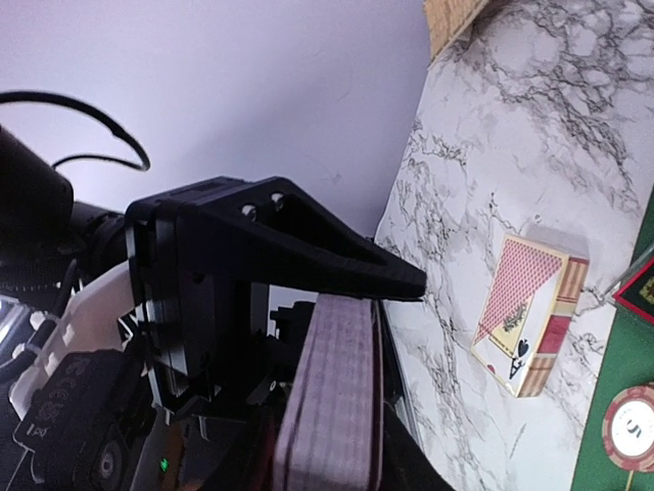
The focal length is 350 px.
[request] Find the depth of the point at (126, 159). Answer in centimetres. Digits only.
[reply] 54
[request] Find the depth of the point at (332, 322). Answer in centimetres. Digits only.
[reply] 10
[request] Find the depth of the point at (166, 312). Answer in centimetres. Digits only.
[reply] 12
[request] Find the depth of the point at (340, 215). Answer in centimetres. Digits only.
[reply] 62
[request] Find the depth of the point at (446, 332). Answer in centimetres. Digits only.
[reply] 31
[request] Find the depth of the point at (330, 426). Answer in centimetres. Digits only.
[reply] 7
